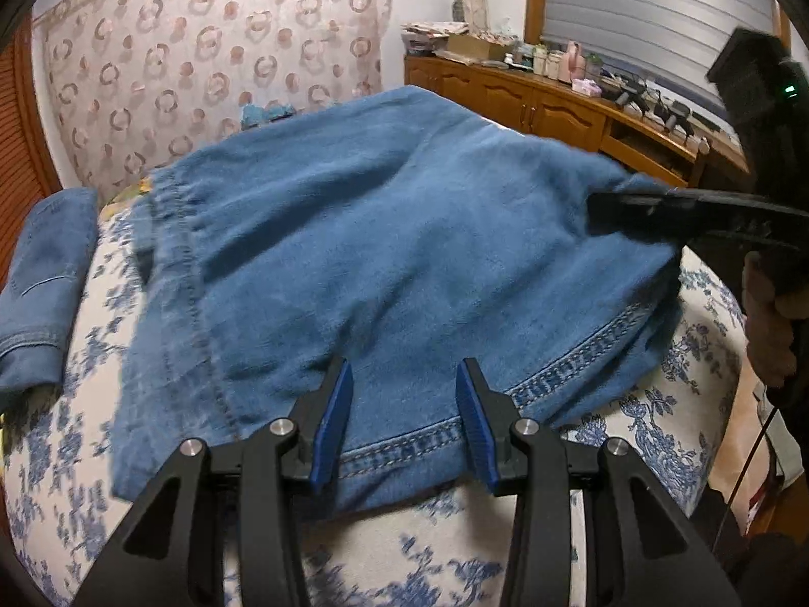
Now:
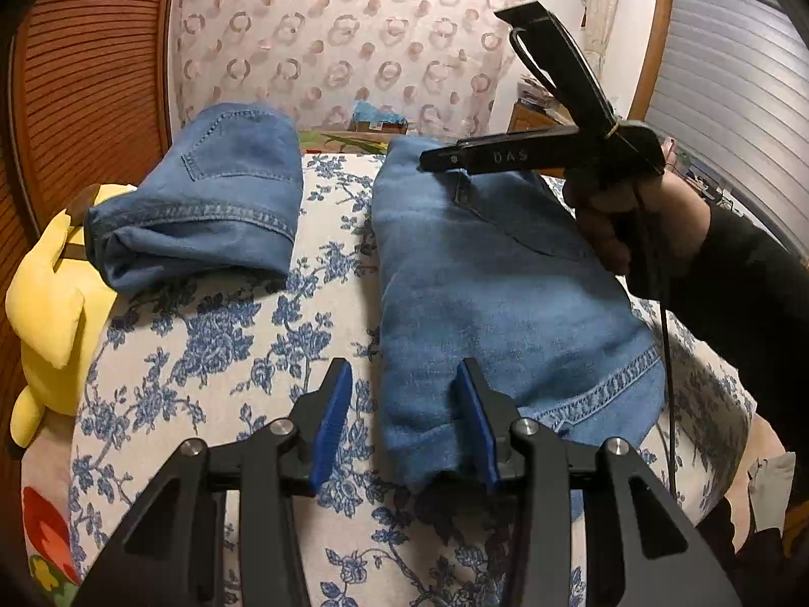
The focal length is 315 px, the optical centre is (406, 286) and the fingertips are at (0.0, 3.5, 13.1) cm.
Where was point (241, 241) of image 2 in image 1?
[18, 368]
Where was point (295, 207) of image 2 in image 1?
[65, 303]
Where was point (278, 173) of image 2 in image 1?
[57, 270]
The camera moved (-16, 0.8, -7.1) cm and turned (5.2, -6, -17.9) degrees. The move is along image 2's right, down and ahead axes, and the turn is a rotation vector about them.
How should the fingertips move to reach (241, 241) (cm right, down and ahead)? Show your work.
Match in image 1: (18, 368)
Lens distortion: too large to triangulate
Depth ≈ 17.1 cm
Right of the camera ≈ -10.0 cm
Down from the camera ≈ -2.8 cm
From the fingertips = (right, down, depth) - fingertips = (-10.0, -2.8, 17.1) - (0.0, 3.5, 13.1) = (-10.0, -6.3, 4.0) cm
Between the fingers? no
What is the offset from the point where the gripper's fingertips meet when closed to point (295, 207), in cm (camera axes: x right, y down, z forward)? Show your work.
Match in image 1: (65, 303)
Lens distortion: too large to triangulate
Depth ≈ 22.9 cm
Right of the camera ≈ -8.6 cm
Down from the camera ≈ -6.2 cm
From the fingertips = (right, down, depth) - fingertips = (-8.6, -6.2, 22.9) - (0.0, 3.5, 13.1) = (-8.6, -9.7, 9.8) cm
Between the fingers? no
